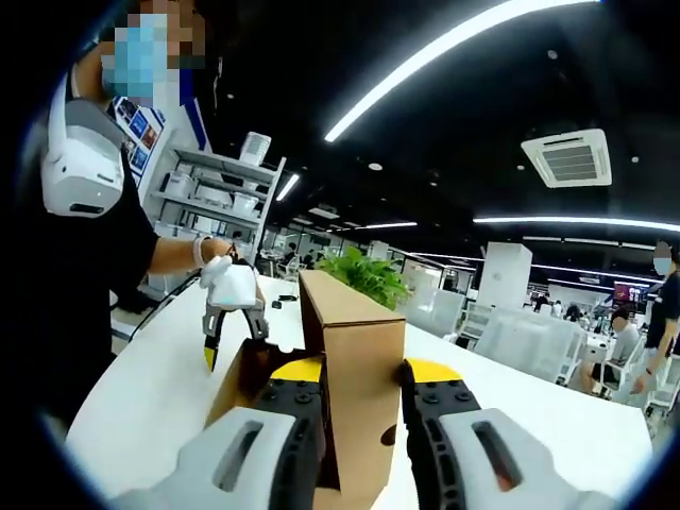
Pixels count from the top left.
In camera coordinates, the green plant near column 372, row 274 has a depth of 78.7 cm.
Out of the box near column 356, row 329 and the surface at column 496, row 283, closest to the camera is the box near column 356, row 329.
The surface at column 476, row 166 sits 251.1 cm from the camera.
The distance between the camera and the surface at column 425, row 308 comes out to 187.0 cm.
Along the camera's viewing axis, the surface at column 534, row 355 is 65.4 cm out.
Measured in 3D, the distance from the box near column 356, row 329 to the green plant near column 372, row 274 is 69.1 cm.
